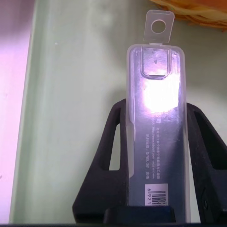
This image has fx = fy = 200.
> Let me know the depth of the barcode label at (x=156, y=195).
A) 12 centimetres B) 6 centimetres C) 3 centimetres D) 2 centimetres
A) 12 centimetres
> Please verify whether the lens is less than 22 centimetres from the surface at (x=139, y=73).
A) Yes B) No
A) Yes
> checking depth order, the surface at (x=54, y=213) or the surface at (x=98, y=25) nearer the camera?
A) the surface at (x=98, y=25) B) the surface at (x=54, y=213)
B) the surface at (x=54, y=213)
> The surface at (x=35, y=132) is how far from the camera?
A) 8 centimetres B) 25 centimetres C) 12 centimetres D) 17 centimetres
D) 17 centimetres
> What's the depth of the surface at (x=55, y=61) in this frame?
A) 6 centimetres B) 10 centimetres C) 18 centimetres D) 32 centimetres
C) 18 centimetres
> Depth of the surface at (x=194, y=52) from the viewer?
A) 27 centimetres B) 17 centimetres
B) 17 centimetres
